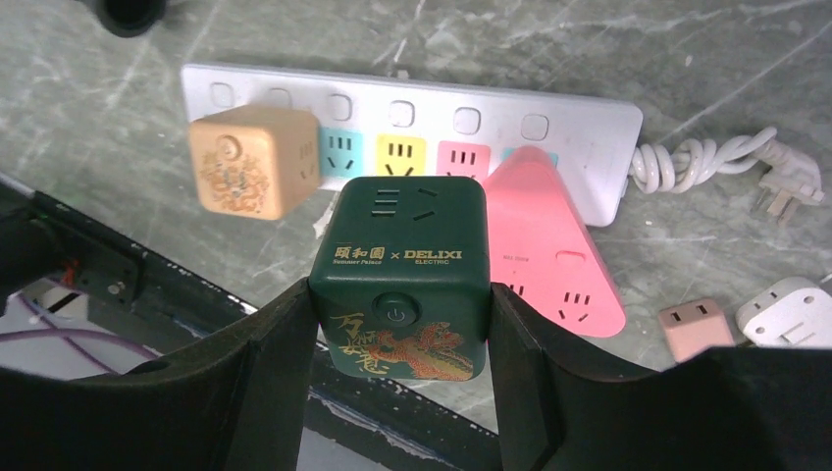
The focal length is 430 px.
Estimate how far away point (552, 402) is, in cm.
6.8
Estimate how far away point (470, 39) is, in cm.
27.4
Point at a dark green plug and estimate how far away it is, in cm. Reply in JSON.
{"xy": [399, 282], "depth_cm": 12.5}
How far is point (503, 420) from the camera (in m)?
0.108
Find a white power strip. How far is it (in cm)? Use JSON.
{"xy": [402, 127], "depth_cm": 27.5}
